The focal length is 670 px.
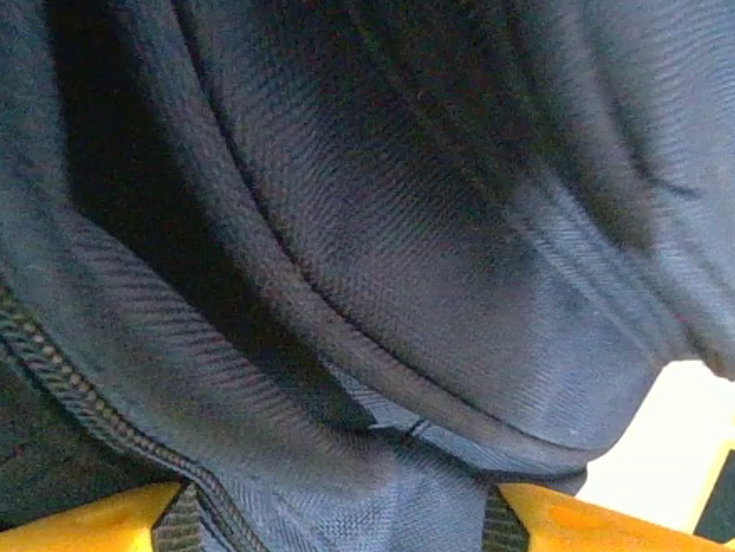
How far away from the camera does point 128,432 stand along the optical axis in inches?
2.97

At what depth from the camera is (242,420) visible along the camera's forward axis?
0.269 feet

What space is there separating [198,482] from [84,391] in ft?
0.08

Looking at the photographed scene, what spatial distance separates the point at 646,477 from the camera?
86.6 cm

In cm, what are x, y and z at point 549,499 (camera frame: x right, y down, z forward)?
(2.3, 2.8, 8.5)

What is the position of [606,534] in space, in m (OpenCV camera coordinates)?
(0.027, 0.029, 0.076)

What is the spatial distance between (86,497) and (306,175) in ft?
0.16

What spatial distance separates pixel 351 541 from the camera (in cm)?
10.9

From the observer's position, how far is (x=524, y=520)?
0.258 ft

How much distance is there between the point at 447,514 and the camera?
0.12 m

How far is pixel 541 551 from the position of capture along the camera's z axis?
74 mm

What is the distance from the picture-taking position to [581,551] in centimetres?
7.2

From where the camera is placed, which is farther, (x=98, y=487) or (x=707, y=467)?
(x=707, y=467)

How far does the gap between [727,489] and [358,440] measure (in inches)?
35.50

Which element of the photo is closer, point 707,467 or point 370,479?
point 370,479

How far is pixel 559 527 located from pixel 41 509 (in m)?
0.06

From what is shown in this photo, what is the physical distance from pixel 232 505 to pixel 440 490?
1.65 inches

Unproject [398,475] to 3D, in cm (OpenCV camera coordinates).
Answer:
(0.5, 3.3, 11.0)

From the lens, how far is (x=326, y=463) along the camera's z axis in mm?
93
